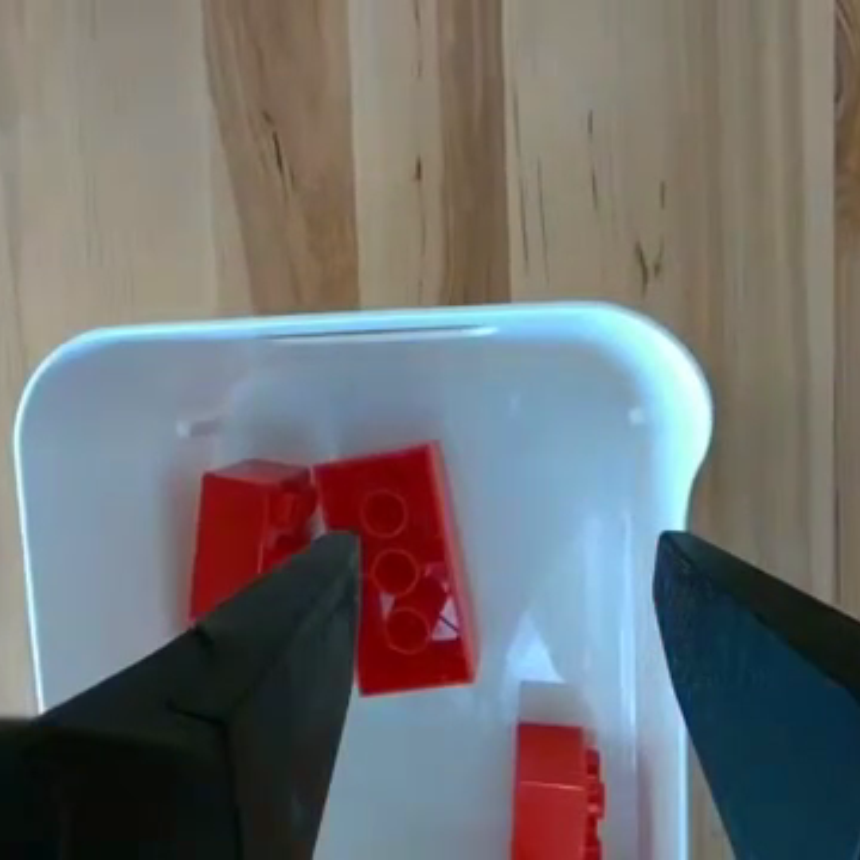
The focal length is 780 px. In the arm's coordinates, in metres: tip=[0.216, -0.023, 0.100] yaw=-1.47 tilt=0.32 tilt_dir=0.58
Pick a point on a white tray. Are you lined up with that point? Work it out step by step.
White tray: at (553, 390)
Going straight down, the gripper lands at: (547, 477)
Error right in the picture: about 0.002 m
Error up in the picture: about 0.025 m
Picture right, in the arm's axes = (cos(yaw), sin(yaw)) = (cos(-1.47), sin(-1.47)) = (0.101, -0.995)
Picture up, in the arm's axes = (-sin(yaw), cos(yaw)) = (0.995, 0.101)
Move = error right * picture right + error up * picture up = 0.002 * (0.101, -0.995) + 0.025 * (0.995, 0.101) = (0.025, 0.001) m
Target = tip + move = (0.216, -0.023) + (0.025, 0.001) = (0.241, -0.022) m
Distance to move = sqrt(0.025^2 + 0.001^2) = 0.025 m
Lined up (within 0.02 m)? 0.025 >= 0.02, so no
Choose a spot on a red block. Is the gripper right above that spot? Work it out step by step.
Red block: at (383, 490)
Going straight down, the gripper lands at: (547, 477)
Error right in the picture: about -0.043 m
Error up in the picture: about -0.002 m
Picture right, in the arm's axes = (cos(yaw), sin(yaw)) = (cos(-1.47), sin(-1.47)) = (0.101, -0.995)
Picture up, in the arm's axes = (-sin(yaw), cos(yaw)) = (0.995, 0.101)
Move = error right * picture right + error up * picture up = -0.043 * (0.101, -0.995) + (-0.002) * (0.995, 0.101) = (-0.006, 0.043) m
Target = tip + move = (0.216, -0.023) + (-0.006, 0.043) = (0.210, 0.020) m
Distance to move = sqrt((-0.006)^2 + 0.043^2) = 0.043 m
Lined up (within 0.02 m)? 0.043 >= 0.02, so no
